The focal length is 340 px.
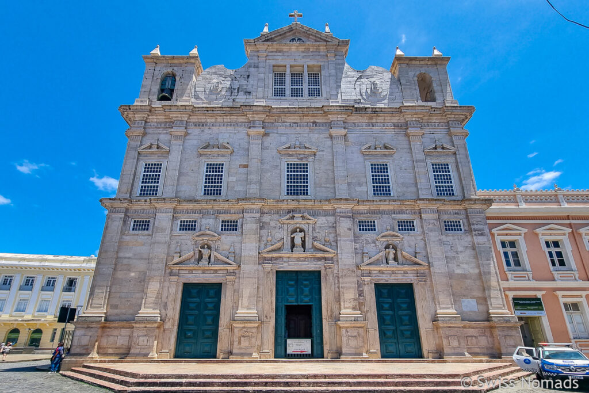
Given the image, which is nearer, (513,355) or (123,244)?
(513,355)

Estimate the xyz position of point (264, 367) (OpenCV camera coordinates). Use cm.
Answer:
(-109, 628, 1236)

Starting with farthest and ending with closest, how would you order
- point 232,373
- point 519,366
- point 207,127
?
1. point 207,127
2. point 519,366
3. point 232,373

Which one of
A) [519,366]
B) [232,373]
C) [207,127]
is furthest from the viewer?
[207,127]

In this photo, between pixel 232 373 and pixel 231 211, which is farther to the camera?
pixel 231 211

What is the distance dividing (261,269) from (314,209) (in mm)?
4074

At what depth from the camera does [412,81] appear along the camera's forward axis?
69.1 ft

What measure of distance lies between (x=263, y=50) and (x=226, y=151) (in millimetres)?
7475

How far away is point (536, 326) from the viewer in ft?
60.2

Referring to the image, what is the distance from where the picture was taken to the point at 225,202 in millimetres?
17312

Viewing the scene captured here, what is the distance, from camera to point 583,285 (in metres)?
18.3

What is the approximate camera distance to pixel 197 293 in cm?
1606

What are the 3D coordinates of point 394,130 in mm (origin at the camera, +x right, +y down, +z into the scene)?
(5832, -3866, 19703)

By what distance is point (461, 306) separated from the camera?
1574cm

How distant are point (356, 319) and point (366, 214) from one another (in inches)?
206

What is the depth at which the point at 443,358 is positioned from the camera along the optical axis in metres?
14.6

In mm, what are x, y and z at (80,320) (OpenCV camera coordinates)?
(-9557, 5542, 15039)

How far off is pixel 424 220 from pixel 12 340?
154 ft

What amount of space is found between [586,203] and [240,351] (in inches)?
853

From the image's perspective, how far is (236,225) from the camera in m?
17.2

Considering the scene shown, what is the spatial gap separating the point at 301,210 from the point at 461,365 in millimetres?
9582

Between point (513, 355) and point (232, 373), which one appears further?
point (513, 355)

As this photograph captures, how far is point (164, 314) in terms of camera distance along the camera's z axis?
50.8 feet
